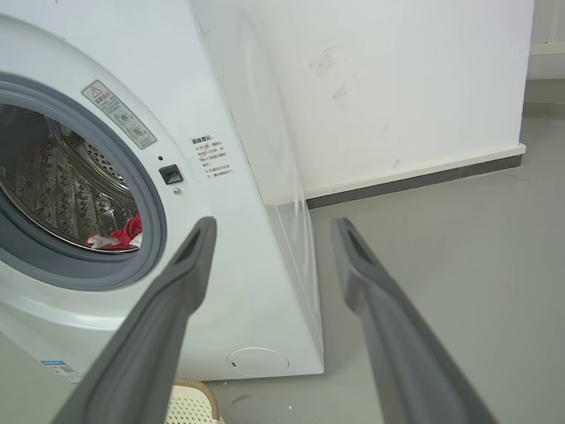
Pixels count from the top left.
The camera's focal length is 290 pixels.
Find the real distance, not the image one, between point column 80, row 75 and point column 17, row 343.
They're about 60.7 centimeters apart.
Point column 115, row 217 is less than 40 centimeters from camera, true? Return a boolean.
False
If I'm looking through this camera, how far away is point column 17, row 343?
Looks like 56.5 centimeters.
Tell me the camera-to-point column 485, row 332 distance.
Somewhere near 57.8 centimeters.
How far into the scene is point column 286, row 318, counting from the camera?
I'd say 46.9 centimeters.
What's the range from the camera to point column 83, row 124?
Approximately 31.4 centimeters.
